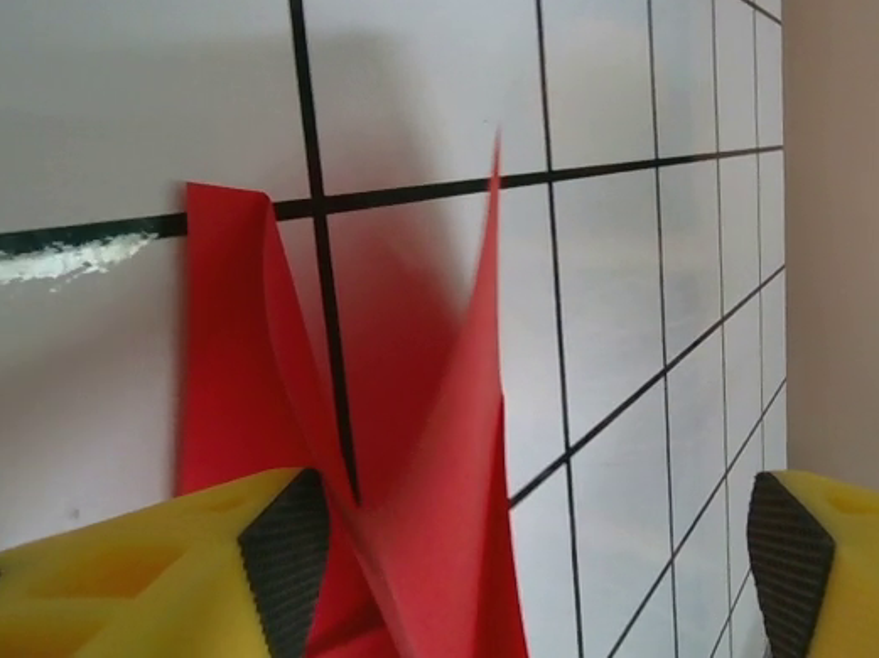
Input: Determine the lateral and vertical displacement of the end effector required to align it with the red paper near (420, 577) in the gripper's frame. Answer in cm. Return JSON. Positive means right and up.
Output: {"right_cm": -2.9, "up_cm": -7.7}
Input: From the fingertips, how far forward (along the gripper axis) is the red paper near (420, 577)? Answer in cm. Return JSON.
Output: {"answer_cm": 4.7}
